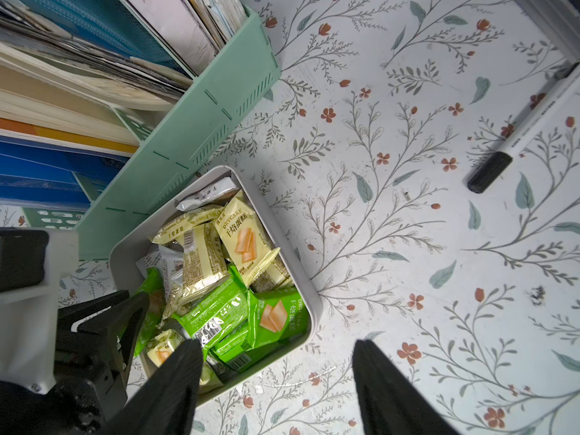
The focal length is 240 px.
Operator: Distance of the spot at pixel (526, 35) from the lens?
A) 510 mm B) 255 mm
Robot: B) 255 mm
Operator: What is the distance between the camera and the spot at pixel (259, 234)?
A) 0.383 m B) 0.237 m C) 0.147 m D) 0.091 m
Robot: B) 0.237 m
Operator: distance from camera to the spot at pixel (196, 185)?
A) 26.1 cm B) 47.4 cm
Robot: A) 26.1 cm
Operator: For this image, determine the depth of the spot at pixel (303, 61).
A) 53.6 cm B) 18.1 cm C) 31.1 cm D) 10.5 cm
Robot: C) 31.1 cm
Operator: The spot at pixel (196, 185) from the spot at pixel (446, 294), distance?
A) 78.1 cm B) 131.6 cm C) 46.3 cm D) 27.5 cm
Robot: D) 27.5 cm
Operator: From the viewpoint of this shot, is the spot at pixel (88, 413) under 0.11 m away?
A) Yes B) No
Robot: B) No
